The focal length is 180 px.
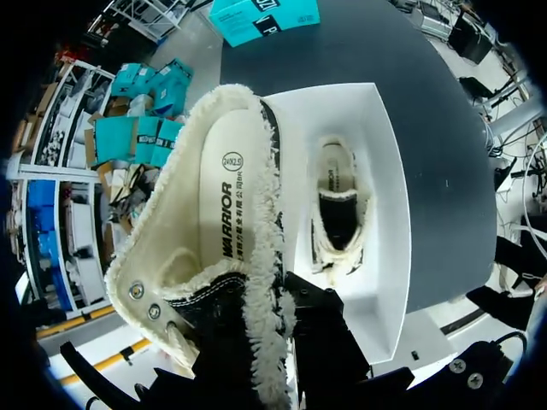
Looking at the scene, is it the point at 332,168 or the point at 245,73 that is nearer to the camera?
the point at 332,168

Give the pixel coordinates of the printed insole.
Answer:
(229,201)

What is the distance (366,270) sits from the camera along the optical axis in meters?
0.293

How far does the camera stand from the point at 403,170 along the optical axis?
0.277 m

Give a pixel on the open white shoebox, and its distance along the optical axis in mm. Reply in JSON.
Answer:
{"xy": [384, 213], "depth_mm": 261}

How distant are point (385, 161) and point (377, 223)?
0.122 m

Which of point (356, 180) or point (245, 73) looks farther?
point (245, 73)

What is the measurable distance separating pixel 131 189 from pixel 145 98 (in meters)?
0.995

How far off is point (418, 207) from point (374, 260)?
0.132 metres

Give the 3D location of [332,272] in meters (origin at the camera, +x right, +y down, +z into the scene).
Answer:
(0.076, 0.088, 0.235)

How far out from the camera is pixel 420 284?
262mm

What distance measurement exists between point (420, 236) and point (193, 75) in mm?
2129

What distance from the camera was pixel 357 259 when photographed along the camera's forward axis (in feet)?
0.773

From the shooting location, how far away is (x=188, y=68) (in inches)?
48.08

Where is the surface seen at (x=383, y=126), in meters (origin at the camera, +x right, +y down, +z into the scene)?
(0.131, -0.105, 0.182)

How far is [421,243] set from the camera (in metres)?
0.265

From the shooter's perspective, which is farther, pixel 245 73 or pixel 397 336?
pixel 245 73

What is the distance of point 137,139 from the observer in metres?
0.856

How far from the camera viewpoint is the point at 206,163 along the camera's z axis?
114mm
